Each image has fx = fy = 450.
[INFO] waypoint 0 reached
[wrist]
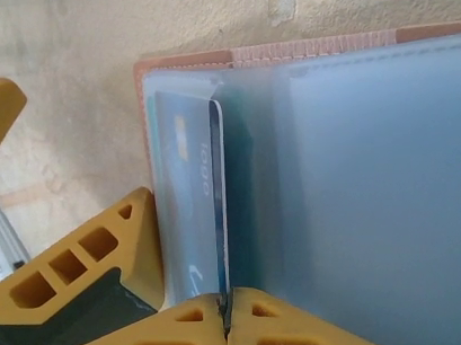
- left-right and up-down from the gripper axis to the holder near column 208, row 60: 0.01 m left, then 0.04 m up
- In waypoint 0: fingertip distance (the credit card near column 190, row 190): 0.04 m
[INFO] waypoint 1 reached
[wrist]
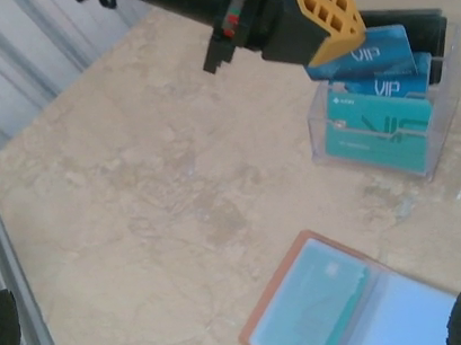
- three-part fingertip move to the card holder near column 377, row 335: 0.10 m right, then 0.17 m down, then 0.14 m forward
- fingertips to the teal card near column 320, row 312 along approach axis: 0.17 m
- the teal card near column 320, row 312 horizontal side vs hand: Right
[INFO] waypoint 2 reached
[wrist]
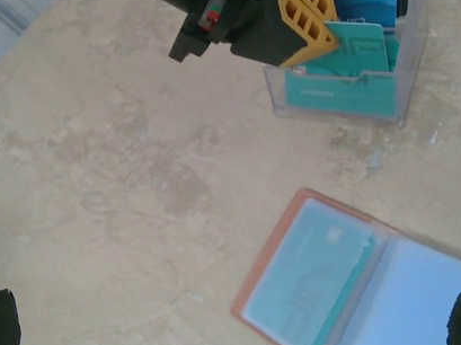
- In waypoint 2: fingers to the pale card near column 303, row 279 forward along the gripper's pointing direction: 0.16 m
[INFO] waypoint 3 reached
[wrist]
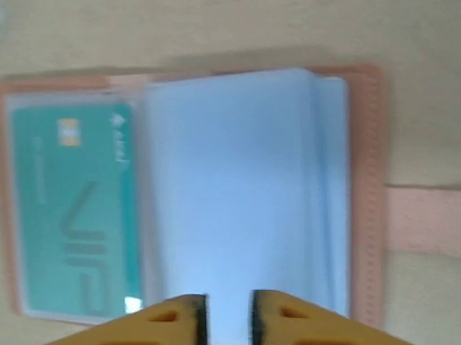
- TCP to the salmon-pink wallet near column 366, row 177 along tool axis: 0.06 m
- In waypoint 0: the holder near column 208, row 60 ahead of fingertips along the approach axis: 0.05 m
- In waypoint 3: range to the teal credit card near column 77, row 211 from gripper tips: 0.10 m
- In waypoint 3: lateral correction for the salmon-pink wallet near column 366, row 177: Right
